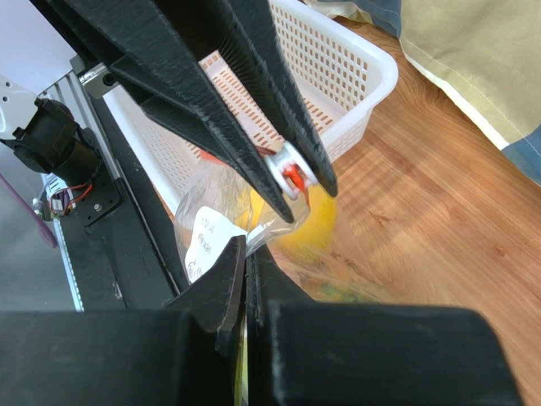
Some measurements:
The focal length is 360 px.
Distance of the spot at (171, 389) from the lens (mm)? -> It's about 32mm away.
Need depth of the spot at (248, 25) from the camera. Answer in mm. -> Somewhere near 97mm.
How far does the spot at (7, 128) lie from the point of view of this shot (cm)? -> I'd estimate 41.4cm.
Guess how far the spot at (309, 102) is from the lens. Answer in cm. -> Estimated at 49.8cm.
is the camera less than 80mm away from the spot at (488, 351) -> yep
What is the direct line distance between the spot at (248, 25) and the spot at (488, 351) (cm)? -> That's roughly 9.2cm.
